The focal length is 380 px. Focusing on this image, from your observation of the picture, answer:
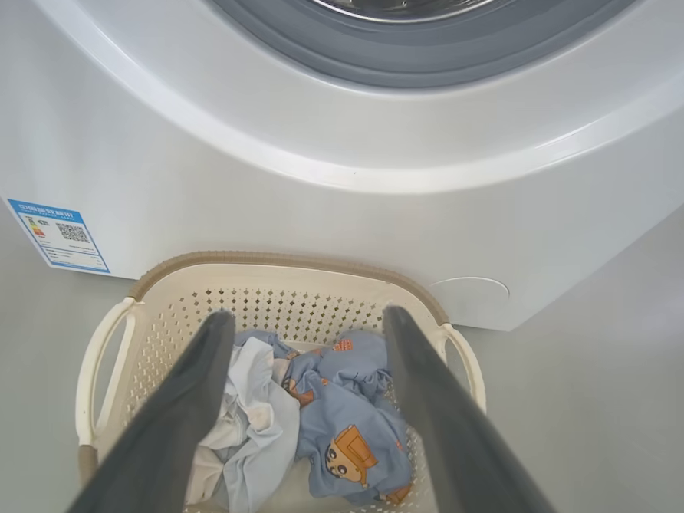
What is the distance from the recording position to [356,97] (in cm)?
25.7

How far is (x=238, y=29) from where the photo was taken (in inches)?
8.56

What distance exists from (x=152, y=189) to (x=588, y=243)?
1.263 feet

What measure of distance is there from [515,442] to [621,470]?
138mm

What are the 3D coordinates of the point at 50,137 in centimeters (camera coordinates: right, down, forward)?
(-21.0, -8.6, 25.5)

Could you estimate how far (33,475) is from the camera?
1.032 feet

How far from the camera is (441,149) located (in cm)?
28.9

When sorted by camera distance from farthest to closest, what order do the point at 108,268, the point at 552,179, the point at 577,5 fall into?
1. the point at 108,268
2. the point at 552,179
3. the point at 577,5

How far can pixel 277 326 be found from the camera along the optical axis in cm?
42.2

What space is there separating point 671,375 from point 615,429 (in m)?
0.160

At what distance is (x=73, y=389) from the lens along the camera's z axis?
0.363m

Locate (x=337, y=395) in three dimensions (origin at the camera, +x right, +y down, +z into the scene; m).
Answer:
(-0.005, 0.127, 0.347)

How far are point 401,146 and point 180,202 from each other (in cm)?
18.6

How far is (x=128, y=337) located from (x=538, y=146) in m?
0.340

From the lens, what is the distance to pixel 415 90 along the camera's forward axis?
10.07 inches

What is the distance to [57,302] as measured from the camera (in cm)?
40.3

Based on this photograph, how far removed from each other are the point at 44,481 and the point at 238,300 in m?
0.232

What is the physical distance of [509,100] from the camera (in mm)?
258

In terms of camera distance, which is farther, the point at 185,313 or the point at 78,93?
the point at 185,313

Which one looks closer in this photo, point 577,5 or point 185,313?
point 577,5

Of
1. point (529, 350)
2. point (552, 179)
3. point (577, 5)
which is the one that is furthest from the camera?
point (529, 350)

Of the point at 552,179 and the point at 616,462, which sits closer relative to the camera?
the point at 552,179

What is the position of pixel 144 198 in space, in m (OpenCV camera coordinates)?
(-0.166, -0.048, 0.307)
